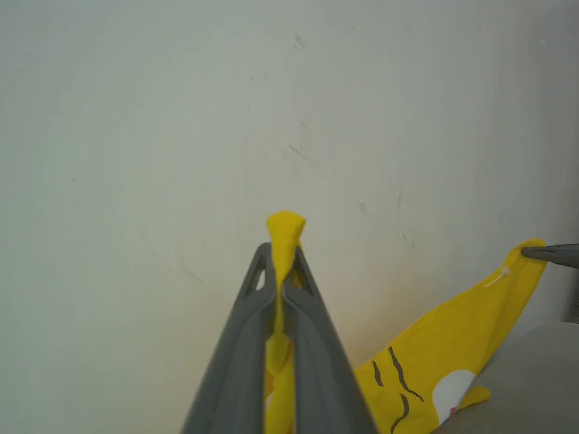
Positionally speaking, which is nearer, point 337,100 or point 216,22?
point 216,22

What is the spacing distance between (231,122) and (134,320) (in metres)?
0.172

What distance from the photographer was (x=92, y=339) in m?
0.214

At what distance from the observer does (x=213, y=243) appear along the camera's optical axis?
9.72 inches

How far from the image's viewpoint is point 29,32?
0.558 ft

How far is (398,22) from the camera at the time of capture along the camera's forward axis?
0.309m

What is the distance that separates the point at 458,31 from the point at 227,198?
355mm

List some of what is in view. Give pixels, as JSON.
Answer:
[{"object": "garment", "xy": [449, 344]}]

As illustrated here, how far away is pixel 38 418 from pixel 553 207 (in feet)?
2.595

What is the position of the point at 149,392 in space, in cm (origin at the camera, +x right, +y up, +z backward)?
(-11.4, -14.3, -24.1)

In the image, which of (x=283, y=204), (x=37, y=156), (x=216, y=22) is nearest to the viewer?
(x=37, y=156)

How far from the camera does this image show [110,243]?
21.0cm

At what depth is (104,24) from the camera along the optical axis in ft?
0.618

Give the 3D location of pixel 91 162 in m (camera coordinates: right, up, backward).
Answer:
(-0.134, 0.037, -0.198)

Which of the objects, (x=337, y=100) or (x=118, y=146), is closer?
(x=118, y=146)

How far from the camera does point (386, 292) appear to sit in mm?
366

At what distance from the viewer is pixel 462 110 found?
1.250 ft

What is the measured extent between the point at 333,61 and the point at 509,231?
42.7 centimetres
